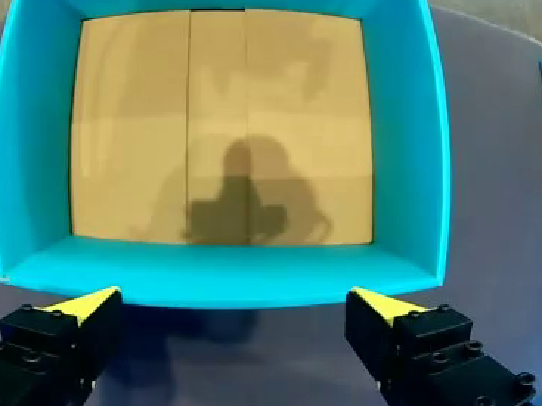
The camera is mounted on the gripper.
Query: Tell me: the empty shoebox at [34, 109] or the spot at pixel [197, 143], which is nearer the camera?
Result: The empty shoebox at [34, 109] sits closer.
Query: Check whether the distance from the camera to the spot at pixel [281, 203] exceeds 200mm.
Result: yes
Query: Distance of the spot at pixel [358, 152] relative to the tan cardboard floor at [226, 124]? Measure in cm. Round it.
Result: It comes to 15cm.
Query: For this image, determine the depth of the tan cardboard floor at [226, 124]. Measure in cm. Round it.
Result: It's 33cm away.
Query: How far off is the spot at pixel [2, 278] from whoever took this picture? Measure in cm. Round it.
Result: About 18cm.
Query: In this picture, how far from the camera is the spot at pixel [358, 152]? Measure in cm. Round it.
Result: It's roughly 35cm from the lens.
